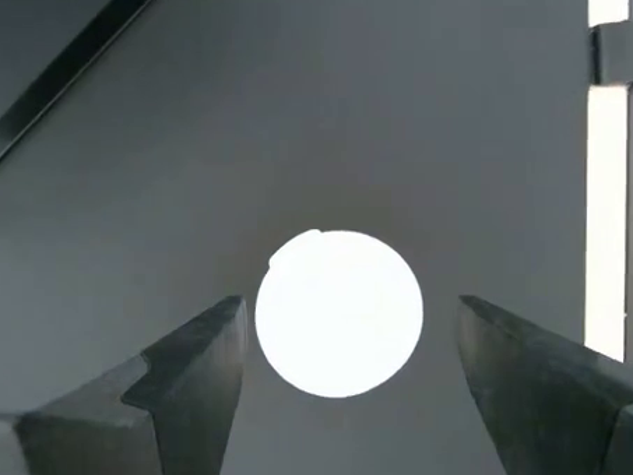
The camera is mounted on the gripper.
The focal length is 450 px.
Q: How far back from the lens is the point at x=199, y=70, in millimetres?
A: 180 mm.
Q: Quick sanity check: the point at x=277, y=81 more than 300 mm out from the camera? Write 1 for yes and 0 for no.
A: 0
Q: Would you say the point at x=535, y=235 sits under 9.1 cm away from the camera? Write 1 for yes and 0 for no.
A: 0
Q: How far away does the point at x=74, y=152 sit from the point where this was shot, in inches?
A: 7.0 in.
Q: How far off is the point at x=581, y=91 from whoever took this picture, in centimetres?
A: 19.8 cm.
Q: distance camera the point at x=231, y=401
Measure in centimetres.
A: 9.3 cm.
